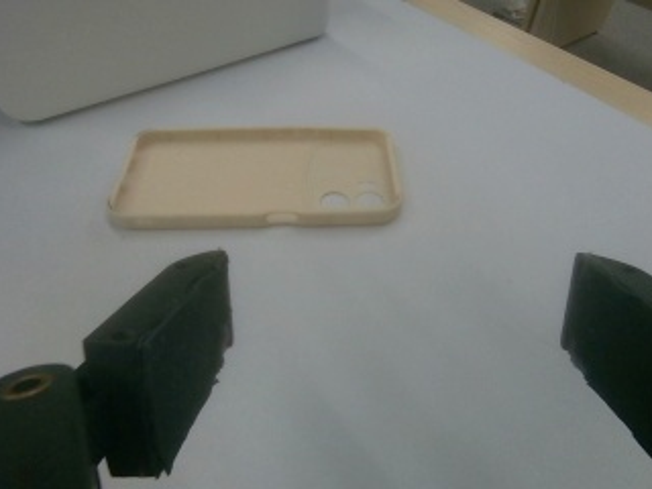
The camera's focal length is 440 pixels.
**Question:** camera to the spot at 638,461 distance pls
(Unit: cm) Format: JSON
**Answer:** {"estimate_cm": 17.2}

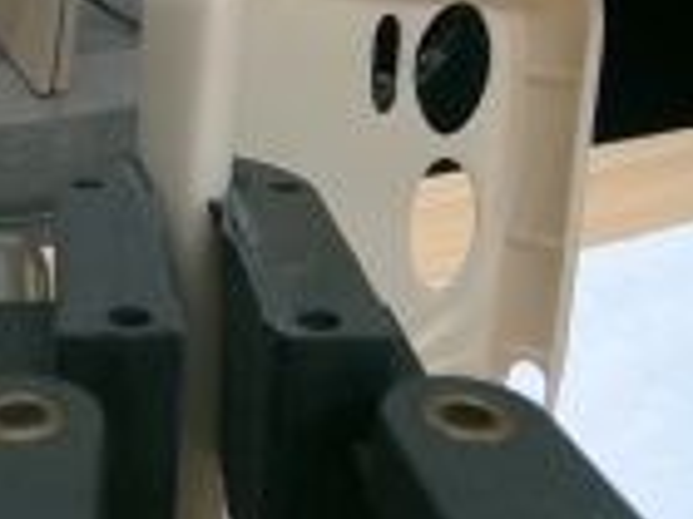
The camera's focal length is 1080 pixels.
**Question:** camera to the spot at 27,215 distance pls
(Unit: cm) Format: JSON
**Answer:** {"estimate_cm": 156.7}

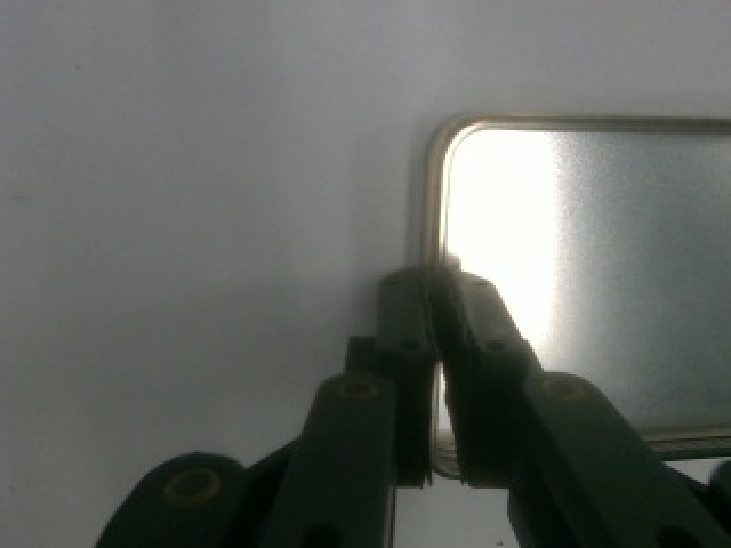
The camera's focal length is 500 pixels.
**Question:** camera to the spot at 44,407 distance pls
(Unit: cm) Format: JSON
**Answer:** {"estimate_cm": 11.1}

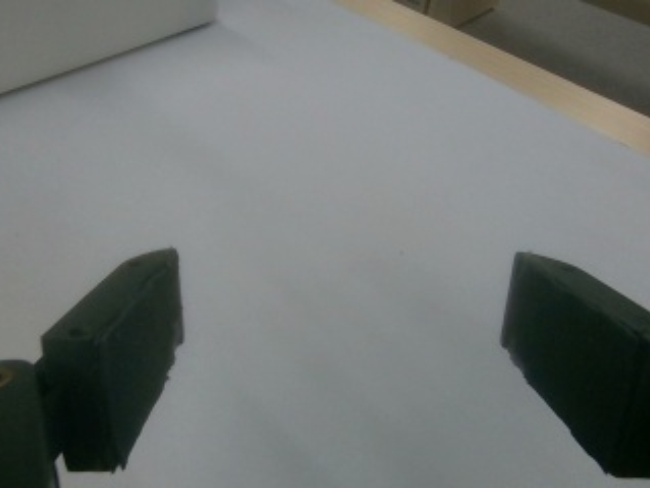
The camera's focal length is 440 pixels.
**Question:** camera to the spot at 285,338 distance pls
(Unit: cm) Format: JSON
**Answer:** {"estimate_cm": 21.2}

